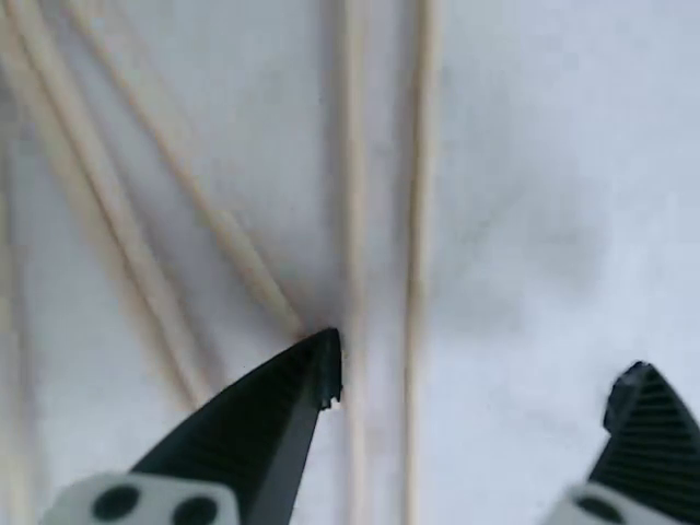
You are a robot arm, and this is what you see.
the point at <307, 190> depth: 0.127 meters
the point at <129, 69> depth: 0.115 meters
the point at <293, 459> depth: 0.101 meters
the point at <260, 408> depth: 0.100 meters
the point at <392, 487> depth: 0.154 meters
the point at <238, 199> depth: 0.126 meters
